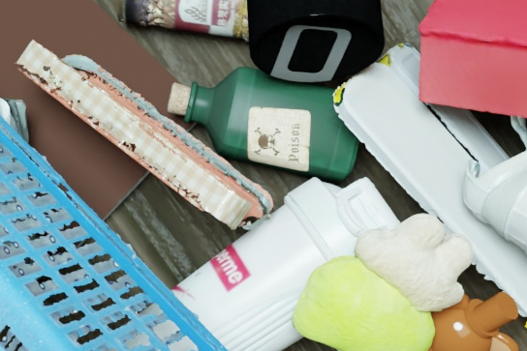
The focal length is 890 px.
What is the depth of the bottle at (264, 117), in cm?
61.9
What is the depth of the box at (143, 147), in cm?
57.9
